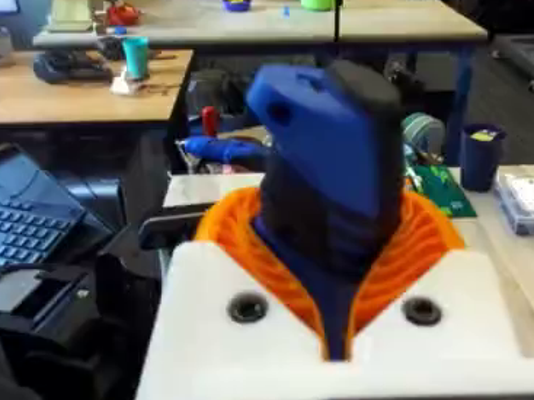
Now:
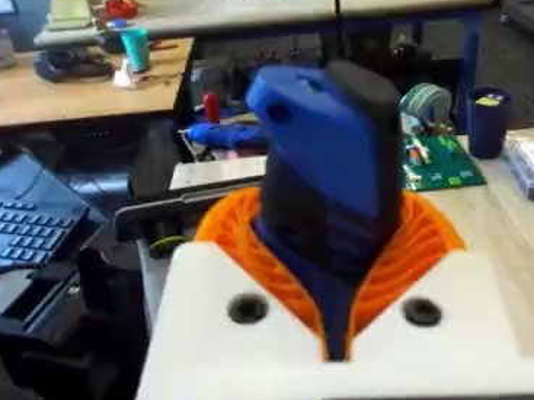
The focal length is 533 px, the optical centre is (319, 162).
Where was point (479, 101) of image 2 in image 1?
[473, 135]
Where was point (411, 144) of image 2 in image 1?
[405, 173]
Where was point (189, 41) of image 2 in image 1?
[189, 53]
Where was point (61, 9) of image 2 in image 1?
[63, 12]
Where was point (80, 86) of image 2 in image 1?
[77, 89]
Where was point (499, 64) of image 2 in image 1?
[490, 100]
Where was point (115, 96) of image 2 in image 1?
[112, 102]
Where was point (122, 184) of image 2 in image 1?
[112, 189]
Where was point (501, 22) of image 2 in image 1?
[493, 58]
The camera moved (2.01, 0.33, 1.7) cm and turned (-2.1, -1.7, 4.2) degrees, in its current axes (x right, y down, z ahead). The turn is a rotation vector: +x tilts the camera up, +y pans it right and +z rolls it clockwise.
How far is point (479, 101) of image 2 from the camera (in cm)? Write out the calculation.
Match in image 1: (473, 135)
Lens distortion: small
Without the rotation = (473, 135) rotated by (2.1, 1.7, -4.2) degrees = (488, 103)
Disparity in x = 488 - 479 = 9 px, too small to triangulate
Depth by eye: about 82.3 cm
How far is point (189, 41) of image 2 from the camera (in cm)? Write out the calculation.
Match in image 1: (189, 53)
Lens distortion: small
Without the rotation = (189, 53) rotated by (2.1, 1.7, -4.2) degrees = (196, 43)
Disparity in x = 196 - 189 = 7 px, too small to triangulate
Depth by eye: about 179.6 cm
